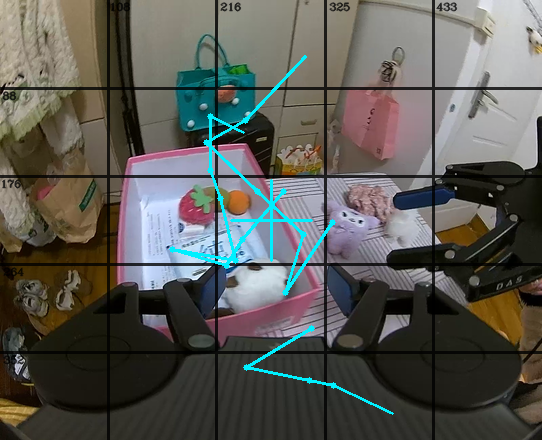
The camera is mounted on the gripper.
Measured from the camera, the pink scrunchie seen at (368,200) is 47.6 centimeters away.
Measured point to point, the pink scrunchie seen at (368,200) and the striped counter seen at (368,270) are 14.7 centimeters apart.
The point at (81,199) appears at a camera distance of 83.6 centimeters.
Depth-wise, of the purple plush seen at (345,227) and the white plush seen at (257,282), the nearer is the white plush.
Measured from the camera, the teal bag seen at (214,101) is 84.5 centimeters away.
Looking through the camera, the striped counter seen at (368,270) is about 39.8 centimeters away.
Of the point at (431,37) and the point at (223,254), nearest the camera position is the point at (223,254).
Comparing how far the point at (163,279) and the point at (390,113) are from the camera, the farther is the point at (390,113).
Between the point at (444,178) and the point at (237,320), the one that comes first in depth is the point at (444,178).
